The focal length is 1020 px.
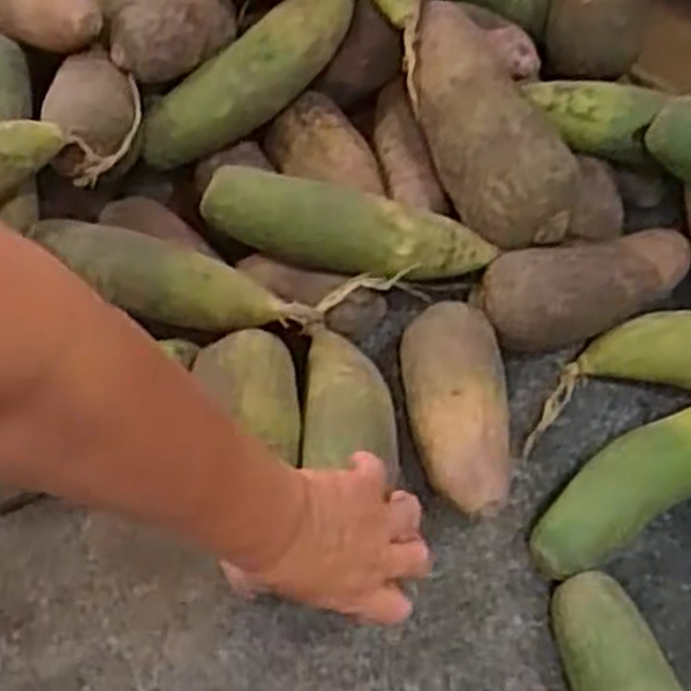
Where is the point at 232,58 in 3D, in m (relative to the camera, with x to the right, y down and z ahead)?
(-0.084, -0.213, 0.764)

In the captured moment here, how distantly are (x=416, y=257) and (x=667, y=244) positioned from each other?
19.6 cm

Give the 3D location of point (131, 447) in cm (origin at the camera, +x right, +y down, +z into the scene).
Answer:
(-7.0, 3.3, 32.9)

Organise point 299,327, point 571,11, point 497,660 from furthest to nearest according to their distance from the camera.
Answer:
1. point 571,11
2. point 299,327
3. point 497,660

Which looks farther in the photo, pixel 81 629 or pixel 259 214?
pixel 259 214

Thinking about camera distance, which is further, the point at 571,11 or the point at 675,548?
the point at 571,11

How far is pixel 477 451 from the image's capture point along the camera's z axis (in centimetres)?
63.0

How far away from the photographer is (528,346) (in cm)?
71.7

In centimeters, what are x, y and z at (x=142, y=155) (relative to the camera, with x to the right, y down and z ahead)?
(-14.8, -13.8, 74.2)

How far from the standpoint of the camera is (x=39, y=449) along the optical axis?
311 mm

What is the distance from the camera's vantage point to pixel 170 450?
13.48 inches

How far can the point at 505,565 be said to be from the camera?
2.152 ft

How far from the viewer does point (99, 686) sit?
607 millimetres

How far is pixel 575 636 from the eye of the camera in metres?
0.588

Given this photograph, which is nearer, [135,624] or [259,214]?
[135,624]

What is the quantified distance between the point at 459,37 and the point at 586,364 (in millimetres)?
248

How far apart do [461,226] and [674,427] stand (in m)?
0.193

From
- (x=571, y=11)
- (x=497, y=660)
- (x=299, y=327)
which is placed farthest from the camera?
(x=571, y=11)

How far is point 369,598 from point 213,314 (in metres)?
0.237

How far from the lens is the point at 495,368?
0.672 meters

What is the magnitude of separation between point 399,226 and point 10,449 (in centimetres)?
43.7

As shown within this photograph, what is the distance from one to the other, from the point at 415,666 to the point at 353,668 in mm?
37

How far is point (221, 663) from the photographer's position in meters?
0.613
